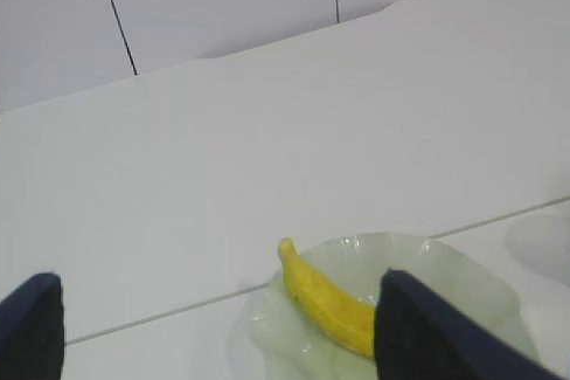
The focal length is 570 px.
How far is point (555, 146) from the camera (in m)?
0.68
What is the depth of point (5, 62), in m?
1.06
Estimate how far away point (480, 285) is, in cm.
49.2
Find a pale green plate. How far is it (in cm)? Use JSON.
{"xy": [314, 378], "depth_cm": 50.0}
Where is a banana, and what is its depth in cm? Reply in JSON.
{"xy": [345, 319], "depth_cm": 50.9}
